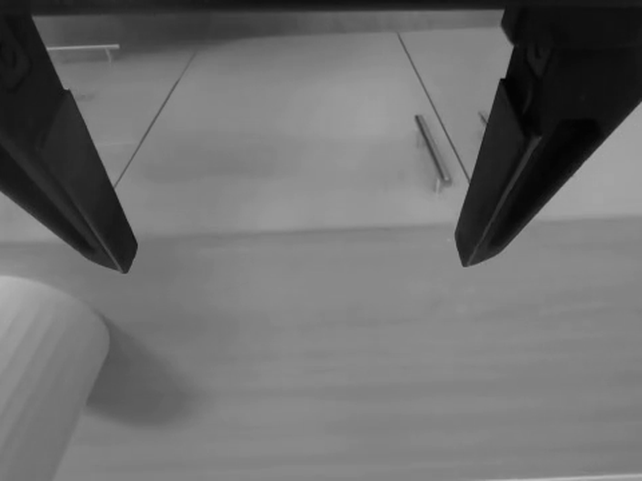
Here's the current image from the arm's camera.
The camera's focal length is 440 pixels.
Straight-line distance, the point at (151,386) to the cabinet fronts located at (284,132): 37.7 centimeters.
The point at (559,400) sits 56.9 centimeters from the camera.
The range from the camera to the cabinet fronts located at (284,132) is 58.6 centimeters.
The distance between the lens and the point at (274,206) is 44.3 centimeters.
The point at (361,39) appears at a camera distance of 97.8 centimeters.
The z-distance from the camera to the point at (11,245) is 39.9 centimeters.
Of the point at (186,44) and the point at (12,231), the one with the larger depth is the point at (186,44).
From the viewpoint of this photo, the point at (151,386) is 55.9 centimeters away.
